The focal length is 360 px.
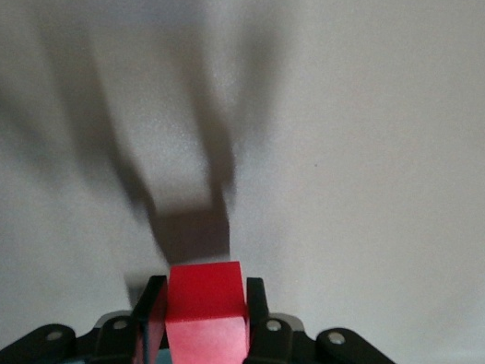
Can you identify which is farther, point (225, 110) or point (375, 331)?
point (375, 331)

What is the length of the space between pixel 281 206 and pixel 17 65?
132 millimetres

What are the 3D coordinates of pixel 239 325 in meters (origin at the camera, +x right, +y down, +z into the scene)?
(-0.001, 0.059, 0.148)

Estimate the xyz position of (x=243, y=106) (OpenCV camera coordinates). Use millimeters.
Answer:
(0, -32, 151)

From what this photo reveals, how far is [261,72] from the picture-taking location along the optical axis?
0.143 m

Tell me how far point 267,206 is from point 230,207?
0.76 inches

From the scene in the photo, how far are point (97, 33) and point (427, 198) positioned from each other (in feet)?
0.608

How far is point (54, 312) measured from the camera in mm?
209

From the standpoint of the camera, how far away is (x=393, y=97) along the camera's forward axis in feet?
0.527

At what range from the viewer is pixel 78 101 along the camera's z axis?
137 millimetres

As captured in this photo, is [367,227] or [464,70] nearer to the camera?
[464,70]

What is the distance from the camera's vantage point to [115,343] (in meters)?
0.106

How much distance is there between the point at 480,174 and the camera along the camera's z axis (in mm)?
199

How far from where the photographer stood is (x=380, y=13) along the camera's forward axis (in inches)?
5.40

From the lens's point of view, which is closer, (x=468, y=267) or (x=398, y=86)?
(x=398, y=86)

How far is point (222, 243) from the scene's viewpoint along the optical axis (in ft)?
0.649

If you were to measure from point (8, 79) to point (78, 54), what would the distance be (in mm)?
28
